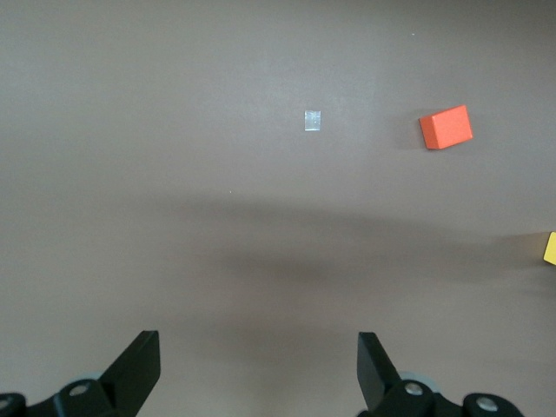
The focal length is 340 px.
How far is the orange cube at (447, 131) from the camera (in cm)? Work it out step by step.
Physical size ≈ 5.0 cm
Endpoints: (442, 111), (451, 145)
Apparent size = √((451 − 442)² + (145 − 111)²) = 35 px
Distance = focal length × physical size / apparent size = 340 × 5.0 / 35 = 48.6 cm
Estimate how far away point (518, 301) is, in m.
0.575
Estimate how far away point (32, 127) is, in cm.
54.1
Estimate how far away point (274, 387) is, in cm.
62.5
